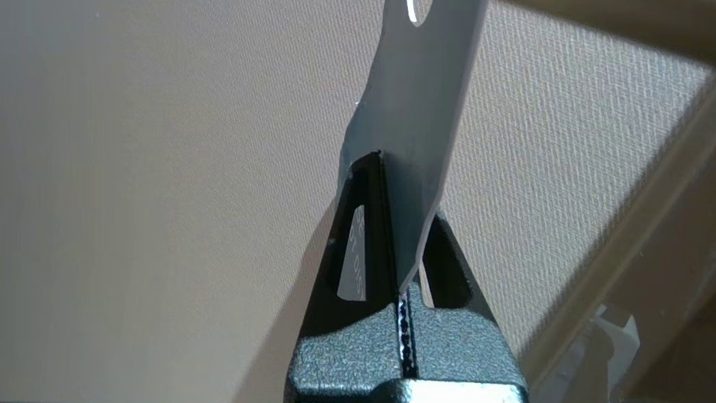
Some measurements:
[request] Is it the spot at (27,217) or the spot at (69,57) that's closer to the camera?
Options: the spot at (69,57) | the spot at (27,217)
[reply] the spot at (69,57)
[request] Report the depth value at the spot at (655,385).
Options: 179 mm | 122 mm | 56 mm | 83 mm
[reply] 122 mm
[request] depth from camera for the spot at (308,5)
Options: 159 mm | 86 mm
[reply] 159 mm
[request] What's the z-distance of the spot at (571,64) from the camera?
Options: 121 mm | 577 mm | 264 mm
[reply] 121 mm
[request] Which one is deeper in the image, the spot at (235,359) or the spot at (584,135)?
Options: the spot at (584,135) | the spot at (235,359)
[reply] the spot at (235,359)
